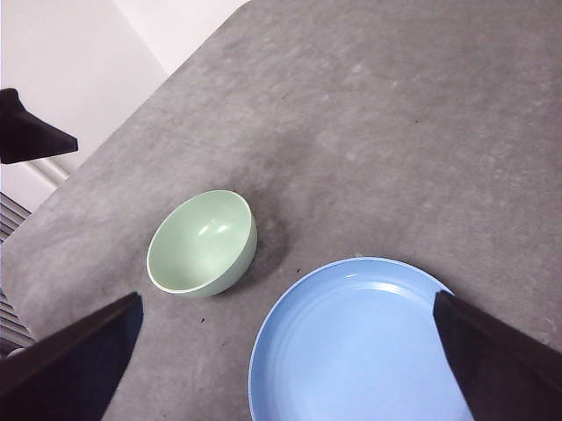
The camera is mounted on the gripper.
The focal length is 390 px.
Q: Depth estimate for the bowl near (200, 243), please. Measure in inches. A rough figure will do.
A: 21 inches
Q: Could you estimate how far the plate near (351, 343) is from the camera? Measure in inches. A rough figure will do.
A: 14 inches
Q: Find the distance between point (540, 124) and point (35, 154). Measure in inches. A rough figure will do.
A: 19 inches
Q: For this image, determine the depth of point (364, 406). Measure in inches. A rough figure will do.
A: 13 inches
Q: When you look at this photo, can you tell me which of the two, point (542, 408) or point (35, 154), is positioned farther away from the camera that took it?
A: point (35, 154)
